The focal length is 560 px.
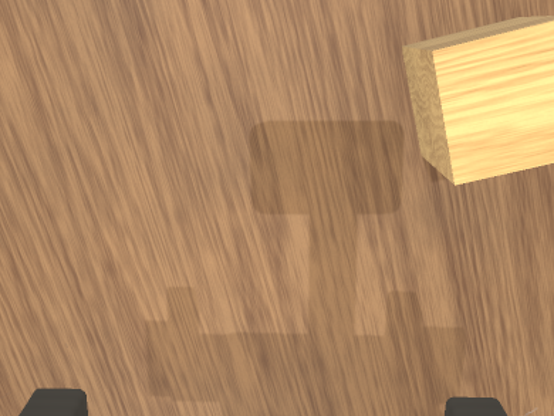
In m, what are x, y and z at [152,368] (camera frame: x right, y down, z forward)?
(-0.046, 0.060, 0.211)

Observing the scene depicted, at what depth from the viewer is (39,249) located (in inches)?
7.73

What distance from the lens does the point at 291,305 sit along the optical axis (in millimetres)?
203

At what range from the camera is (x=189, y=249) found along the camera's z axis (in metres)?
0.196

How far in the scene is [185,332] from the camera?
8.13 inches

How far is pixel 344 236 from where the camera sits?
195 mm

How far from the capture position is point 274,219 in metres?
0.193

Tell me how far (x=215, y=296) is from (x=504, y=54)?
122mm

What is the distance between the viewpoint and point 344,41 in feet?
0.573

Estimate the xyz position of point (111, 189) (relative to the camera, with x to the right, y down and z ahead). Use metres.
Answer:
(-0.057, -0.006, 0.190)

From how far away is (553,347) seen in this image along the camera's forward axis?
0.208m
